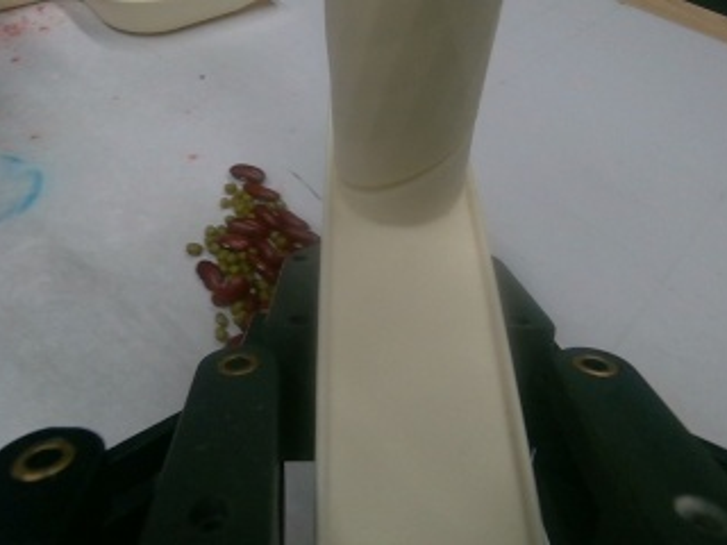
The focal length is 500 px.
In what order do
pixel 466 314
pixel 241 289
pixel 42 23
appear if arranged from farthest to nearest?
pixel 42 23 → pixel 241 289 → pixel 466 314

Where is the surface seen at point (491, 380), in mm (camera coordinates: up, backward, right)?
(-16, -74, 19)

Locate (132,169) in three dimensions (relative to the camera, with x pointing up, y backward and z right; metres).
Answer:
(0.044, -0.208, -0.099)

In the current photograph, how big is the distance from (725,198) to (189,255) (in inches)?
9.37

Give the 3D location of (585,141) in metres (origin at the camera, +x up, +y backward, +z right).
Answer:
(0.065, -0.247, 0.110)

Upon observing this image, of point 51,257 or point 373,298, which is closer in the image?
point 373,298

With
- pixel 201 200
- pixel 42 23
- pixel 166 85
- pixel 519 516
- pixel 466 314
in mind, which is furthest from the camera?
pixel 42 23

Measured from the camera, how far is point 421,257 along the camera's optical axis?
3.56 inches

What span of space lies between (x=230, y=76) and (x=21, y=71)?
0.344ft

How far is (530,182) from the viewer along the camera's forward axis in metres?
0.23

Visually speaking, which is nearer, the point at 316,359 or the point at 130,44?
the point at 316,359

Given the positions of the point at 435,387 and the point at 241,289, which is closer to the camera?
the point at 435,387

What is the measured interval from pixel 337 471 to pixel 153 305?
0.12 meters

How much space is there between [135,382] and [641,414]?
13.9 centimetres

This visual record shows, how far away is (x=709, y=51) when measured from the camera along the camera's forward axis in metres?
0.32

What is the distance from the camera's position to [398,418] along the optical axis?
0.229ft

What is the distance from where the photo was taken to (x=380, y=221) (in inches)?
3.80

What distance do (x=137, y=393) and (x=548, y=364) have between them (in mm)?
125

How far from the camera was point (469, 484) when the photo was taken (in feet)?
0.21

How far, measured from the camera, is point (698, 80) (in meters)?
0.29

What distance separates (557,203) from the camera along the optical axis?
0.716 ft

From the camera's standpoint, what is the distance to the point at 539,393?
3.00 inches

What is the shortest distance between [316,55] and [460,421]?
25.3 cm
